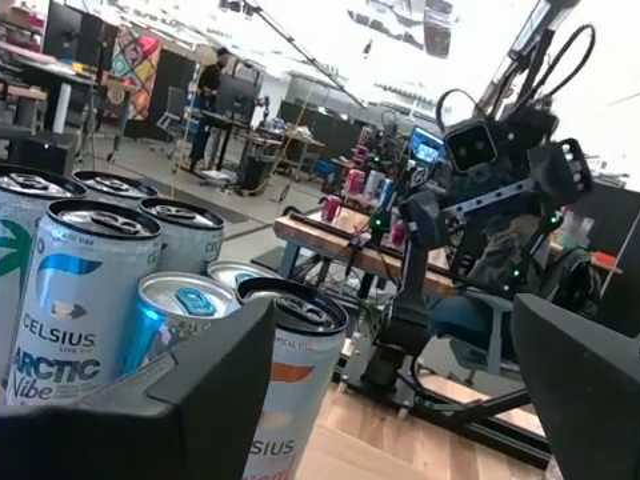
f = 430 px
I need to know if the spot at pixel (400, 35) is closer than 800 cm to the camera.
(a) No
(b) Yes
(b) Yes
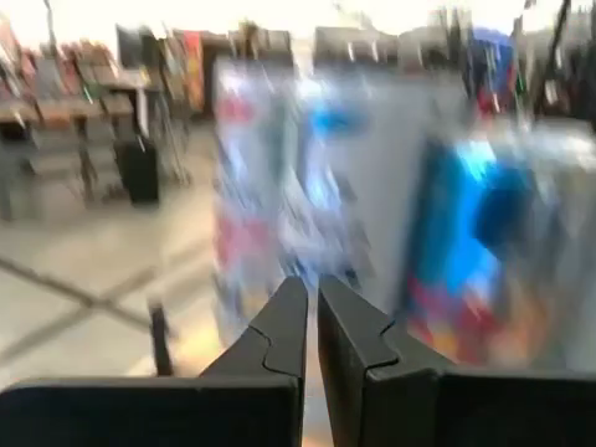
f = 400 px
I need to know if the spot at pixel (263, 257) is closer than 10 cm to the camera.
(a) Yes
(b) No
(b) No
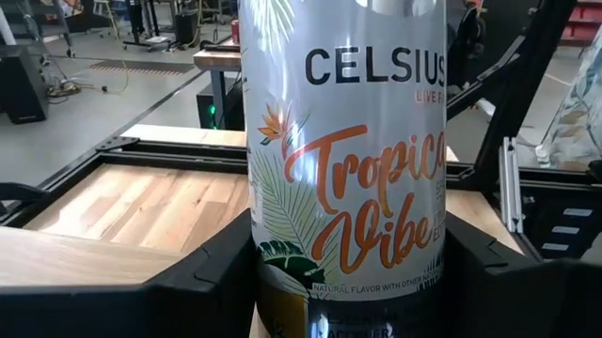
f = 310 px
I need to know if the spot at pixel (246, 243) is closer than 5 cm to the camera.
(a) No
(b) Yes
(a) No
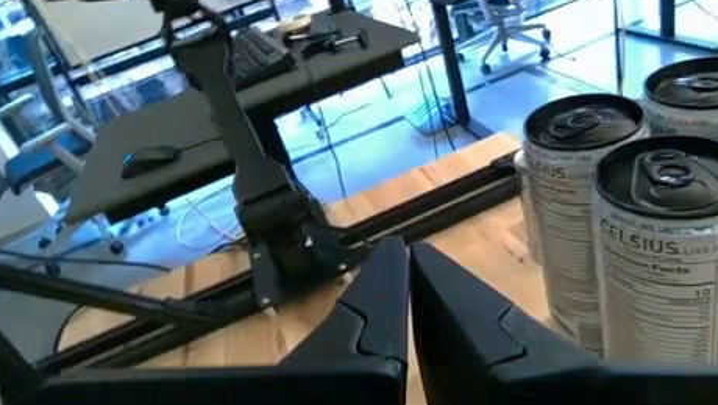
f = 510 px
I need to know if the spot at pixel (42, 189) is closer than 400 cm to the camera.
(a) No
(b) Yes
(b) Yes
